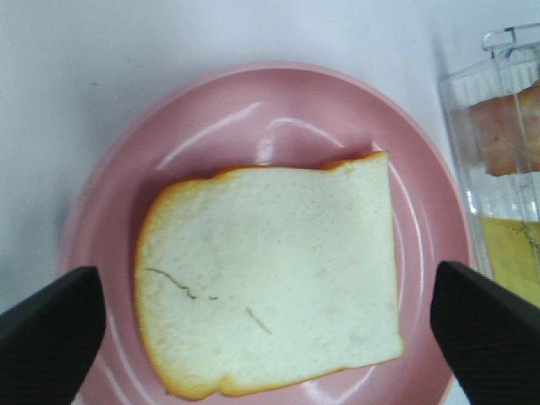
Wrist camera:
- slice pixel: x=271, y=278
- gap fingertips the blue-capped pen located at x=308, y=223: Not in view
